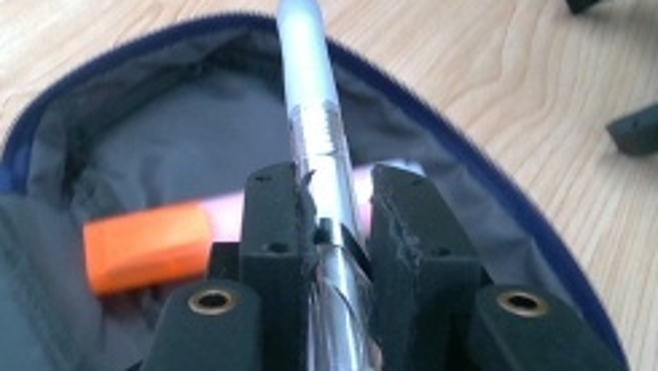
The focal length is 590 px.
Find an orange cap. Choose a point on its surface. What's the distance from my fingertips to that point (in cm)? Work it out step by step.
Where the fingertips would meet: pixel (347, 262), depth ≈ 11.4 cm
Orange cap: pixel (146, 245), depth ≈ 19.1 cm
Ahead = object depth - fingertip depth = 19.1 - 11.4 = 7.7 cm
Right of the fingertips ≈ -5.9 cm
Down from the fingertips ≈ 0.0 cm
Straight-line distance = sqrt(ahead^2 + right^2 + down^2) = sqrt(7.7^2 + (-5.9)^2 + 0.0^2) = 9.7 cm
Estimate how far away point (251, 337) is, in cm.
7.0
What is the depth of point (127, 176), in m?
0.23
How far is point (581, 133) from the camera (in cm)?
27.1
